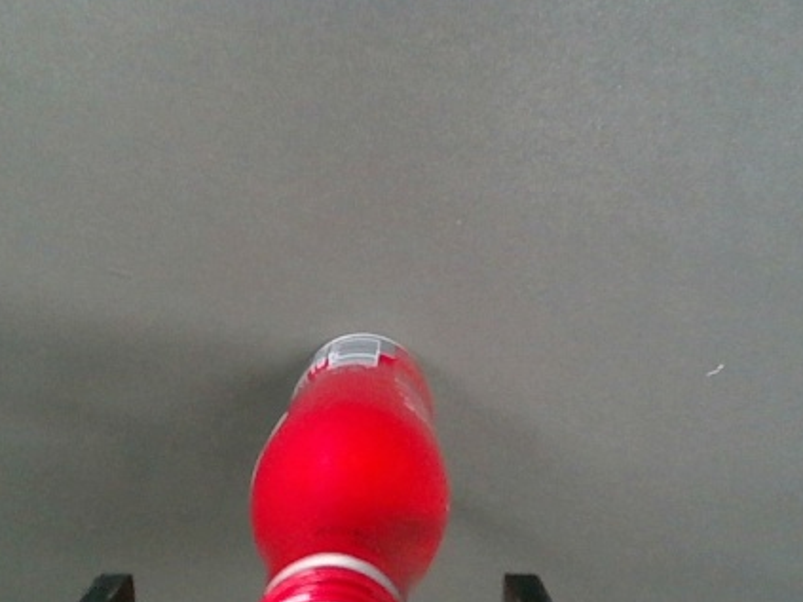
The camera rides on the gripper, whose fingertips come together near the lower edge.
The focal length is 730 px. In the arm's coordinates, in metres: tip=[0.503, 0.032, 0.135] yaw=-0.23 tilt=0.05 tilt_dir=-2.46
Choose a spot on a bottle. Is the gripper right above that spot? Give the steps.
Bottle: pixel (352, 479)
Spot straight below the gripper: (310, 595)
Error right in the image ≈ 0.009 m
Error up in the image ≈ 0.020 m
Image right, in the arm's axes = (cos(yaw), sin(yaw)) = (cos(-0.23), sin(-0.23)) = (0.974, -0.228)
Image up, in the arm's axes = (-sin(yaw), cos(yaw)) = (0.228, 0.974)
Move = error right × image right + error up × image up = 0.009 × (0.974, -0.228) + 0.020 × (0.228, 0.974) = (0.013, 0.017) m
New position = tip + move = (0.503, 0.032) + (0.013, 0.017) = (0.516, 0.049) m
Length of the move = √(0.013² + 0.017²) = 0.021 m
Lined up (within 0.02 m)? 0.021 ≥ 0.02, so no
